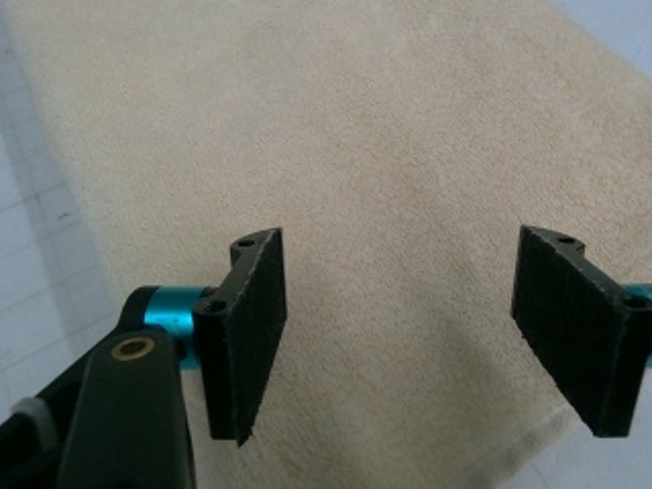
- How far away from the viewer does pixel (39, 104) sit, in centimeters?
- I'd say 18.4 cm.
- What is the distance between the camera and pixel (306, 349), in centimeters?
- Somewhere near 11.6 cm.
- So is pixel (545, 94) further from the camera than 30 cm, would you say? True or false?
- false
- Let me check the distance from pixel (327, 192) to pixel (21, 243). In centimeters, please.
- My estimate is 10.5 cm.
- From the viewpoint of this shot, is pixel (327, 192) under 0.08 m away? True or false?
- false
